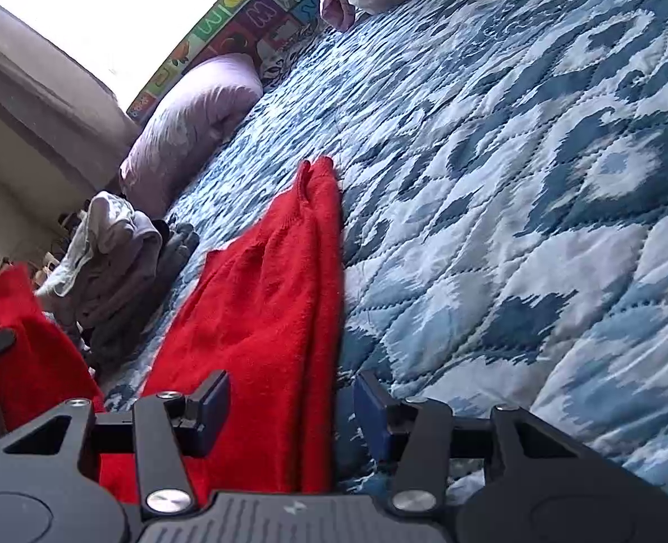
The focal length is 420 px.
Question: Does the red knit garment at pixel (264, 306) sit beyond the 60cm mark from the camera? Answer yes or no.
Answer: No.

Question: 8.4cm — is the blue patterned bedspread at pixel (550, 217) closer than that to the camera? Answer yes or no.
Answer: No.

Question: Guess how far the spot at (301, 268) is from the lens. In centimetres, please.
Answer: Close to 26.3cm.

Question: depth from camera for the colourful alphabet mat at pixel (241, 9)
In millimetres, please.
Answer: It's 1451mm away.

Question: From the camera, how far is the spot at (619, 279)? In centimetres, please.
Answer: Its depth is about 12.1cm.

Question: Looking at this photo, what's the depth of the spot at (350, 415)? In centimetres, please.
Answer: I'd say 17.9cm.

